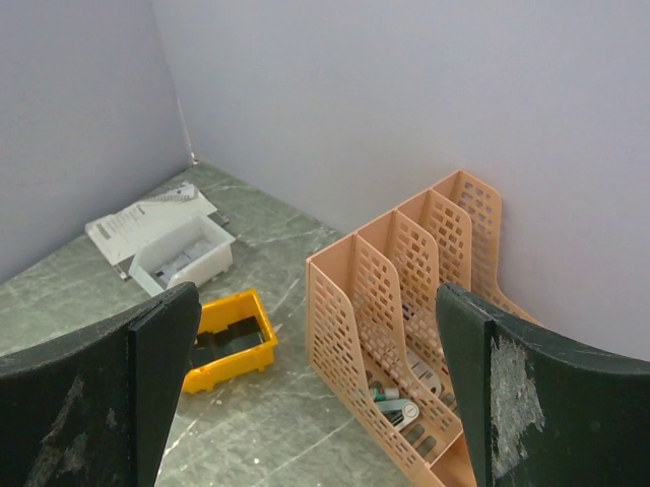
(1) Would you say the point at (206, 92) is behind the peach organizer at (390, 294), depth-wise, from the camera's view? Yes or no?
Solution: Yes
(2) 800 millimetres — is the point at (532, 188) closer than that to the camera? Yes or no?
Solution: Yes
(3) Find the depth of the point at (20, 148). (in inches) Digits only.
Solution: 29.2
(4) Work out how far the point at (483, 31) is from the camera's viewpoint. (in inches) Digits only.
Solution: 20.8
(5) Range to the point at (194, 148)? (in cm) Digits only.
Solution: 109.1
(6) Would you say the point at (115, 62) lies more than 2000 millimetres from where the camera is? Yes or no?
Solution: No
